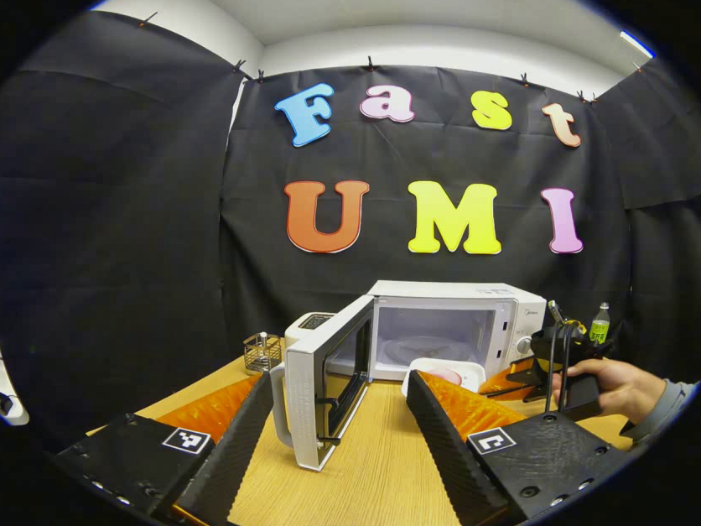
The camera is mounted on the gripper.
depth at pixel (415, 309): 561 millimeters.
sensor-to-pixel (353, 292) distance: 905 millimeters.
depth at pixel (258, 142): 946 millimeters.
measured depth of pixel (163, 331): 719 millimeters.
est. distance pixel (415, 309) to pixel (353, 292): 368 millimeters.
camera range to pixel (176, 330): 762 millimeters.
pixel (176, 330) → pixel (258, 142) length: 877 millimeters.
